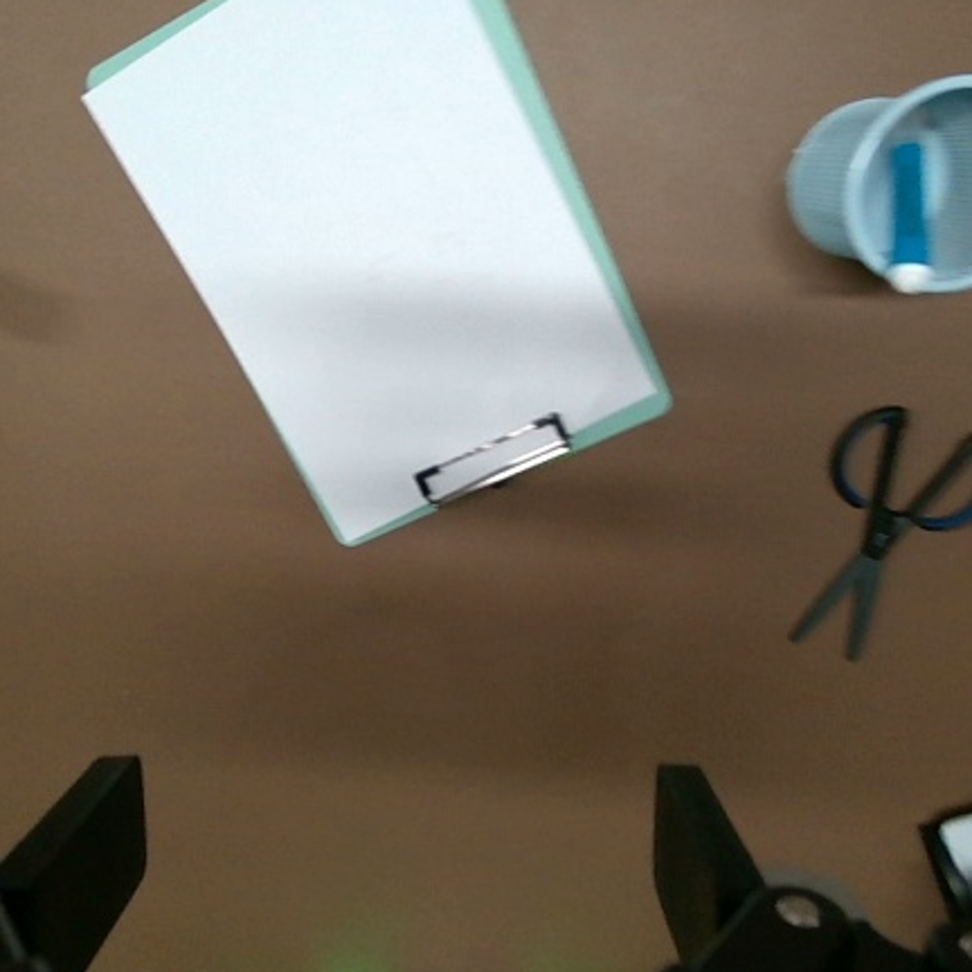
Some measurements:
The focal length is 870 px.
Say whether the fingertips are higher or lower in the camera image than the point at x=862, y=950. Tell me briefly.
In the camera image, the fingertips appear higher than the point at x=862, y=950.
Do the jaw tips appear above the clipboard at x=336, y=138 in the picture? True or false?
False.
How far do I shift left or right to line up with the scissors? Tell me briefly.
From here, 269 millimeters right.
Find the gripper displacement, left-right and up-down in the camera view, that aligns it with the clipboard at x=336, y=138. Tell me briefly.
The offset is 56 millimeters left and 203 millimeters up.
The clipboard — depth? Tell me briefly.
It's 477 millimeters away.
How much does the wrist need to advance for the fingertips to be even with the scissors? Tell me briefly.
356 millimeters forward.
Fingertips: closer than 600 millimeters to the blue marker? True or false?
true
